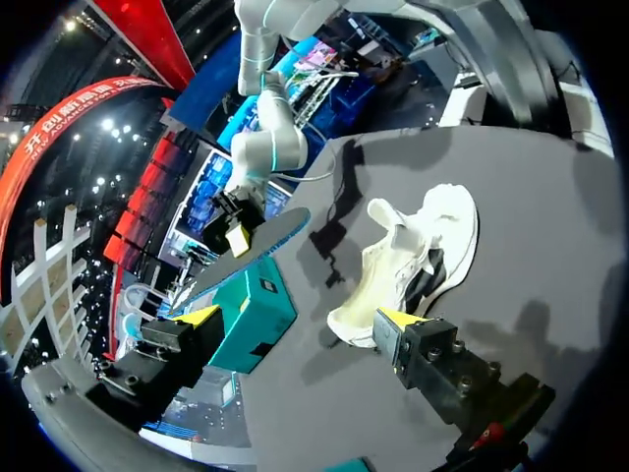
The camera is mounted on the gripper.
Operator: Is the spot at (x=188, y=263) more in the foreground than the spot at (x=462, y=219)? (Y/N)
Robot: N
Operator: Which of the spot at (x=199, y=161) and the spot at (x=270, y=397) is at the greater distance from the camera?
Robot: spot at (x=199, y=161)
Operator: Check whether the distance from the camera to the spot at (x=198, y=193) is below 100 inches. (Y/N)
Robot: N
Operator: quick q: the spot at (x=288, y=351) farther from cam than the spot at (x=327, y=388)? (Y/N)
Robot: Y
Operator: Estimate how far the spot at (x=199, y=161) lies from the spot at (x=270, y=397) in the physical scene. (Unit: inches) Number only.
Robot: 245.5
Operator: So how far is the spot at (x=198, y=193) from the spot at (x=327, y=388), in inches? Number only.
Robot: 247.9
